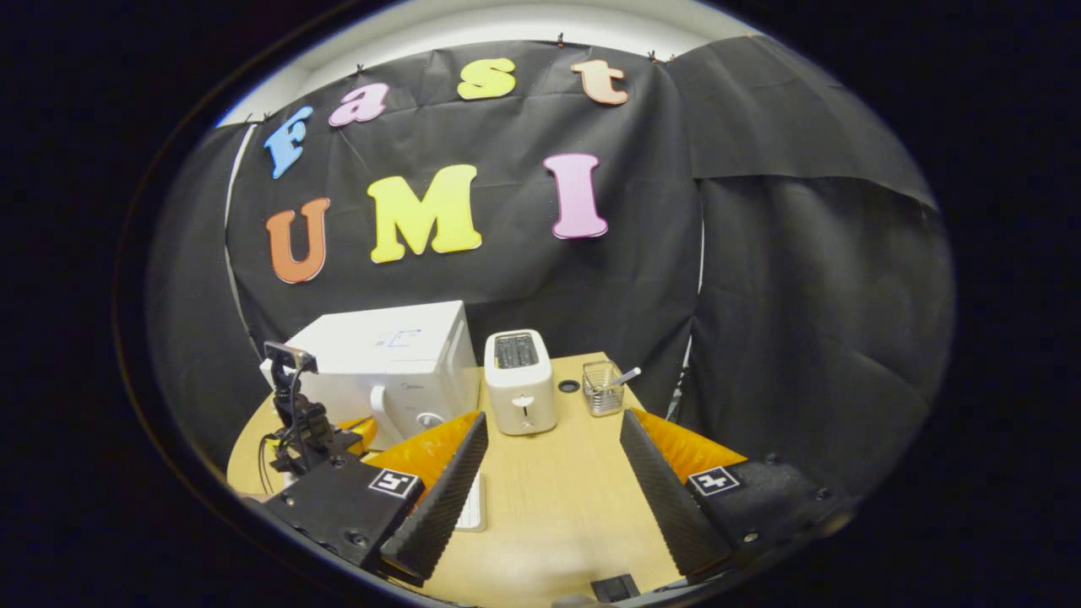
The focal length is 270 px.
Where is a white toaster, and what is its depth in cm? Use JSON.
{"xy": [516, 353], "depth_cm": 54.9}
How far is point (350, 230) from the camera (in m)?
0.654
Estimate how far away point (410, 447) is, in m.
0.093
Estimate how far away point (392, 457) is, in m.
0.083
